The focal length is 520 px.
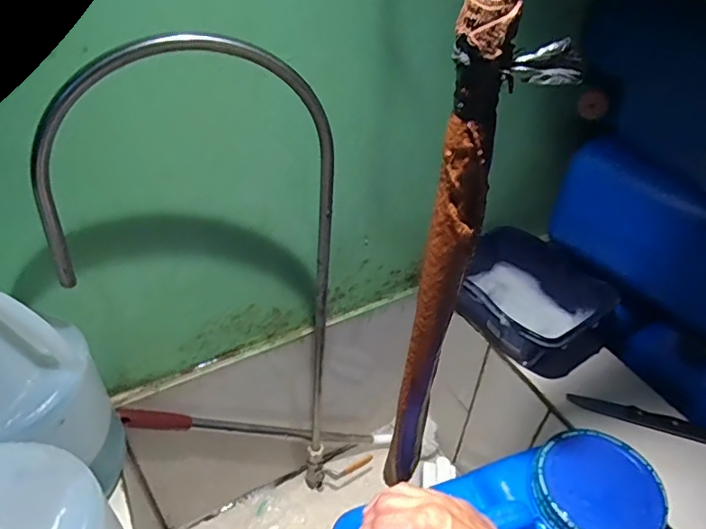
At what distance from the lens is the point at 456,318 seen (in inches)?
30.68

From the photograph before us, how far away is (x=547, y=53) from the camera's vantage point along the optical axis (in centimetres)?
28.5

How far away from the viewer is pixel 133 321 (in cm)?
58.6

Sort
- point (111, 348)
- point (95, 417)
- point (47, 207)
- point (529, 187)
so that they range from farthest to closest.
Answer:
point (529, 187) → point (111, 348) → point (95, 417) → point (47, 207)

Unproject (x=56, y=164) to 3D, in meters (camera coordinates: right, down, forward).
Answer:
(-0.269, -0.091, 0.472)

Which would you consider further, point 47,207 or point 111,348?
point 111,348

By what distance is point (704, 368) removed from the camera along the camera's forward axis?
65.8cm

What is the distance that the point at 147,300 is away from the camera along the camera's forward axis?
57.9 centimetres

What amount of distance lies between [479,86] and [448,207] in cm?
8.3

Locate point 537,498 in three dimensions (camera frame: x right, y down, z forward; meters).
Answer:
(0.181, 0.230, 0.512)

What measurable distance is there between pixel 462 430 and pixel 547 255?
33.9 cm

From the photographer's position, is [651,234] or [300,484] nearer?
[651,234]

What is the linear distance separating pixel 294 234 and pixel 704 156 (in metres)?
0.457

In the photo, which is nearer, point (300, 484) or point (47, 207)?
point (47, 207)

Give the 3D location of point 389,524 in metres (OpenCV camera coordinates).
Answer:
(0.030, 0.216, 0.434)

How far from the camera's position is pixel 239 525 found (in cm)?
86.9

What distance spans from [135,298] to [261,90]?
0.260 meters

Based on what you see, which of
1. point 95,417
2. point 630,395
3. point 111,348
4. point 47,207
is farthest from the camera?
point 630,395

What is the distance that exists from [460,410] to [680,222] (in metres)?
0.456

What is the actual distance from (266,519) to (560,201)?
0.694 meters

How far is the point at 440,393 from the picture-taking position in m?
0.899

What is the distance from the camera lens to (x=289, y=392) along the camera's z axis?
86.5 cm

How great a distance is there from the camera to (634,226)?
657 millimetres
